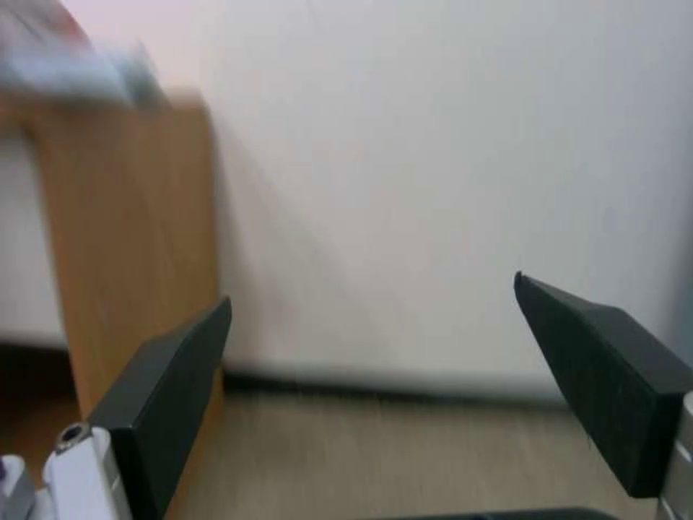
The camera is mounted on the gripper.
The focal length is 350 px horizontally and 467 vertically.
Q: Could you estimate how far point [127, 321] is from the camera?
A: 39.2cm
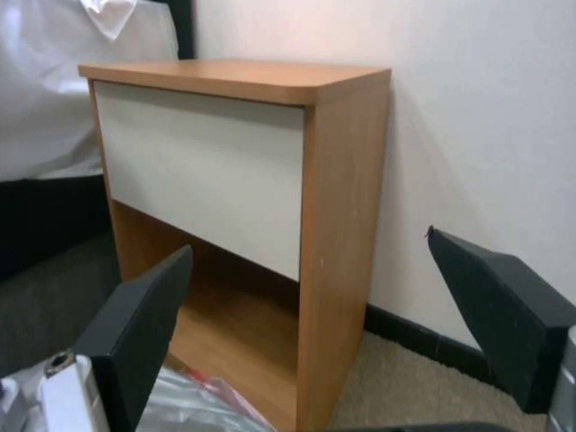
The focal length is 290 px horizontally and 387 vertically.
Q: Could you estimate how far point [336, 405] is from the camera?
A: 54.9cm
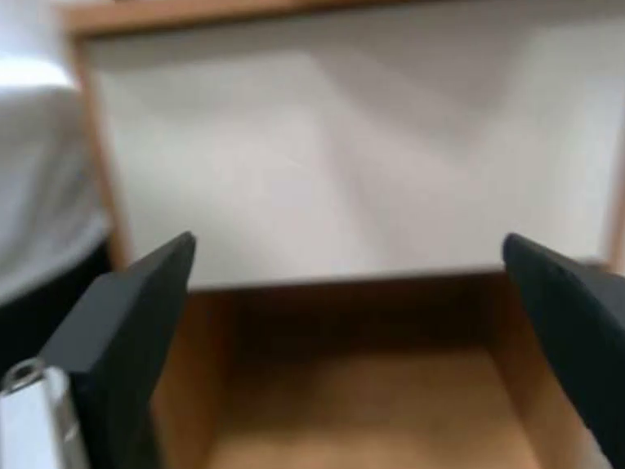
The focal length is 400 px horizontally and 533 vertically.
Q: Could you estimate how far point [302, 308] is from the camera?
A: 64.8cm
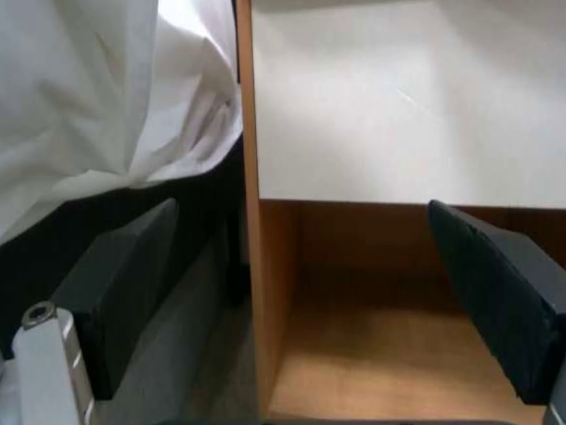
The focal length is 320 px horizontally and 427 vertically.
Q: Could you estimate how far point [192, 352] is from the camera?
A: 50.2cm
